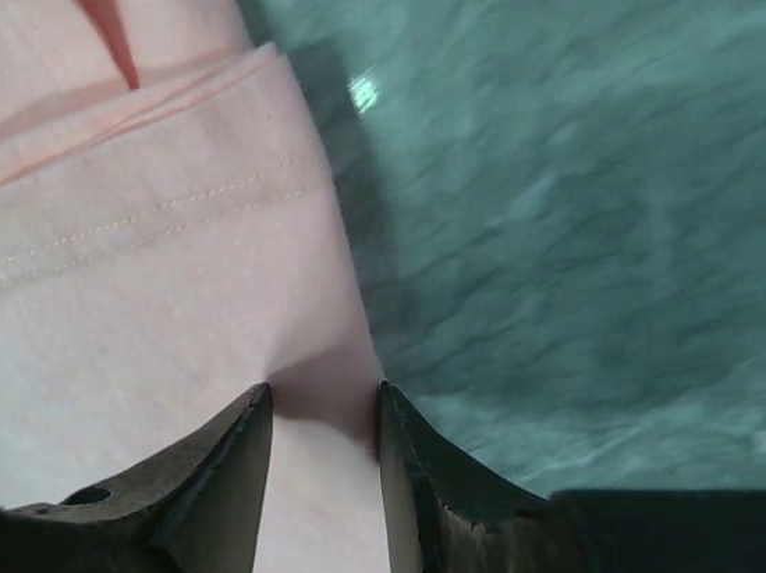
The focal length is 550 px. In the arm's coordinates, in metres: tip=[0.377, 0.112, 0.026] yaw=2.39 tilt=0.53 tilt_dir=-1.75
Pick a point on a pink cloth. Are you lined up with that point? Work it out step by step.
Pink cloth: pixel (113, 256)
Spot straight below the gripper: (339, 374)
Offset right in the picture ≈ -0.069 m
Offset up in the picture ≈ 0.031 m
Picture right, in the arm's axes = (cos(yaw), sin(yaw)) = (cos(2.39), sin(2.39)) = (-0.731, 0.683)
Picture up, in the arm's axes = (-sin(yaw), cos(yaw)) = (-0.683, -0.731)
Move = offset right × picture right + offset up × picture up = -0.069 × (-0.731, 0.683) + 0.031 × (-0.683, -0.731) = (0.029, -0.070) m
Goal = tip + move = (0.377, 0.112) + (0.029, -0.070) = (0.406, 0.042) m
Length of the move = √(0.029² + (-0.070)²) = 0.076 m
Lined up (within 0.02 m)? 0.076 ≥ 0.02, so no
